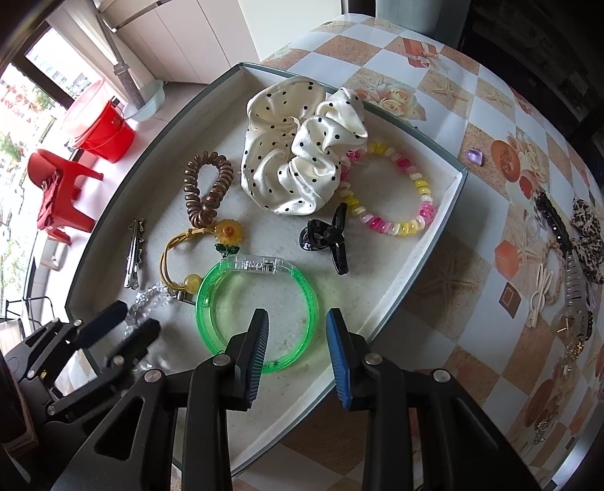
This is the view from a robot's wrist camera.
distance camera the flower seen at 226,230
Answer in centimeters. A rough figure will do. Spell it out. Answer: Fifteen centimetres.
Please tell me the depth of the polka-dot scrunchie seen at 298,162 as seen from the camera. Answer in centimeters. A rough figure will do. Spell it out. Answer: Thirteen centimetres.
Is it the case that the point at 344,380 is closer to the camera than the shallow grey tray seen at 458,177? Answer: Yes.
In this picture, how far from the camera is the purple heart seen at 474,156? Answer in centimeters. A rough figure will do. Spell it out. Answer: Fifteen centimetres.
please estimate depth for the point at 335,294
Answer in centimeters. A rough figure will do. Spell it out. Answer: Fourteen centimetres.
